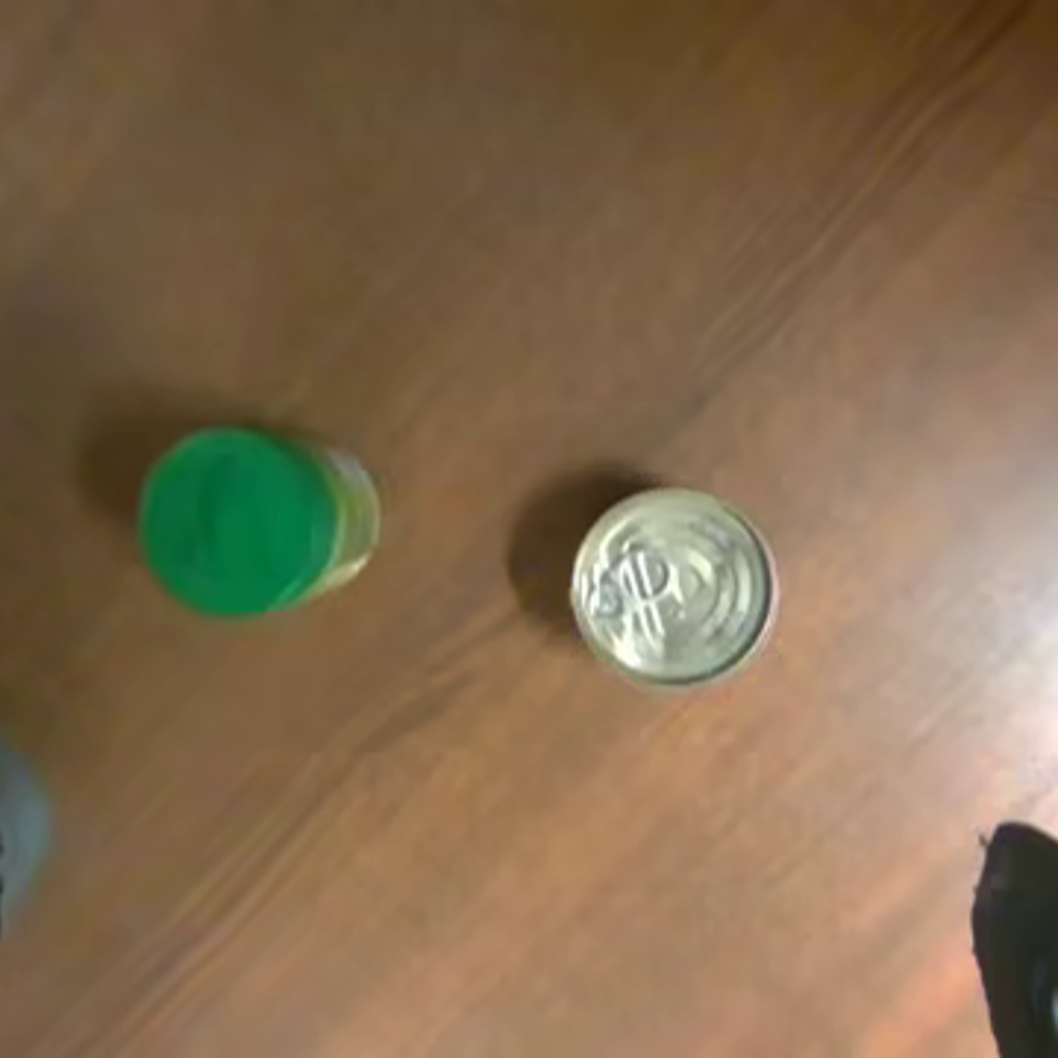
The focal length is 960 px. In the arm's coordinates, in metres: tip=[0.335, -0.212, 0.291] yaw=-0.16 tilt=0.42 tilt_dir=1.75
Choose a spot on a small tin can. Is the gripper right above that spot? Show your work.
Small tin can: at (671, 574)
Spot straight below the gripper: (599, 595)
Offset right in the picture ≈ 0.027 m
Offset up in the picture ≈ 0.008 m
Picture right, in the arm's axes = (cos(yaw), sin(yaw)) = (cos(-0.16), sin(-0.16)) = (0.987, -0.159)
Picture up, in the arm's axes = (-sin(yaw), cos(yaw)) = (0.159, 0.987)
Move = offset right · picture right + offset up · picture up = 0.027 · (0.987, -0.159) + 0.008 · (0.159, 0.987) = (0.028, 0.004) m
Target = tip + move = (0.335, -0.212) + (0.028, 0.004) = (0.363, -0.208) m
Distance to move = √(0.028² + 0.004²) = 0.028 m
Lined up (within 0.02 m)? 0.028 ≥ 0.02, so no
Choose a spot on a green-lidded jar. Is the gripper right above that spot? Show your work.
Green-lidded jar: at (260, 509)
Spot straight below the gripper: (599, 595)
Offset right in the picture ≈ -0.114 m
Offset up in the picture ≈ 0.032 m
Picture right, in the arm's axes = (cos(yaw), sin(yaw)) = (cos(-0.16), sin(-0.16)) = (0.987, -0.159)
Picture up, in the arm's axes = (-sin(yaw), cos(yaw)) = (0.159, 0.987)
Move = offset right · picture right + offset up · picture up = -0.114 · (0.987, -0.159) + 0.032 · (0.159, 0.987) = (-0.107, 0.050) m
Target = tip + move = (0.335, -0.212) + (-0.107, 0.050) = (0.228, -0.162) m
Distance to move = √((-0.107)² + 0.050²) = 0.118 m
Lined up (within 0.02 m)? 0.118 ≥ 0.02, so no
